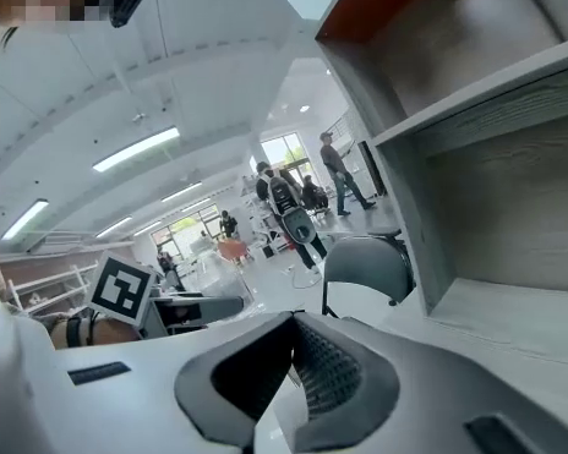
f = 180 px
[request] How far is the chair @ (366, 262) from where the picture was taken, in meters? Number only.
[reply] 0.621
[request] How far is point (394, 159) from where the picture was taken, in meters? Number only.
[reply] 0.268
[request] How far is point (192, 88) from where the picture was taken, in meters? Number only.
[reply] 1.909
[request] How far is point (447, 306) from where the picture was taken, in meters? Number only.
[reply] 0.283
[request] How far is point (185, 145) from where the picture was taken, in meters? Number only.
[reply] 3.099
[request] How far is point (371, 320) from where the picture was taken, in meters? Number only.
[reply] 1.216
[request] Which would the camera see as farther away: point (387, 241) or point (288, 56)?
[reply] point (288, 56)
[request] I'm wondering how far point (192, 88) is from the chair @ (366, 262). I need it in meters. Number only.
[reply] 2.723
